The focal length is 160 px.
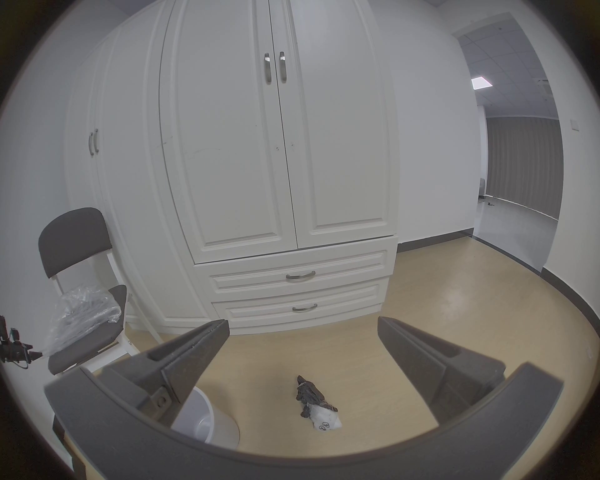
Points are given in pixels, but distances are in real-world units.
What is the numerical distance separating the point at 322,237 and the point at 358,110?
44.4 cm

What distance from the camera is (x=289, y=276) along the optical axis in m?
0.591

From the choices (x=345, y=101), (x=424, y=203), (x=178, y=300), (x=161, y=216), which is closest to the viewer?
(x=345, y=101)

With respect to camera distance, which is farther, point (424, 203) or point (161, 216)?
point (424, 203)

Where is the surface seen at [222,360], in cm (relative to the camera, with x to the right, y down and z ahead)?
(-36.1, 55.3, 59.9)

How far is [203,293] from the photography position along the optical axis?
0.605m

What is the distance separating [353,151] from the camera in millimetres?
465

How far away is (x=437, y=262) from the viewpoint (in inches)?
42.22

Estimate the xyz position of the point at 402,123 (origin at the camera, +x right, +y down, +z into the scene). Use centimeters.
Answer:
(73.2, -84.2, 88.8)

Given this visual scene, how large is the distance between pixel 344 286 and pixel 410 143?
1145 millimetres

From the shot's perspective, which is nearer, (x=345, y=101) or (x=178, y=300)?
(x=345, y=101)

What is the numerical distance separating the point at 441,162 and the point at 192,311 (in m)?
1.991

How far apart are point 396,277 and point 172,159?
134.4 centimetres

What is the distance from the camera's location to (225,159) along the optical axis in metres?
0.435

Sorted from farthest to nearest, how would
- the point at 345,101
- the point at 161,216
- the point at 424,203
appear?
the point at 424,203 > the point at 161,216 > the point at 345,101

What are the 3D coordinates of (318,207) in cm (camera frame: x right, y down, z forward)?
(6.1, -11.0, 52.6)

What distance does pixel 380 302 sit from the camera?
73.2 centimetres

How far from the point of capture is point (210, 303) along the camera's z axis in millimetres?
628

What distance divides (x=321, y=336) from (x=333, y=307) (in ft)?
0.534

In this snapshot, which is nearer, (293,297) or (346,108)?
(346,108)

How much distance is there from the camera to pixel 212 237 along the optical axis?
1.716 ft

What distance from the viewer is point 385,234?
0.585 m

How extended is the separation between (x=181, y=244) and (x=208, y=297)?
24.5 cm
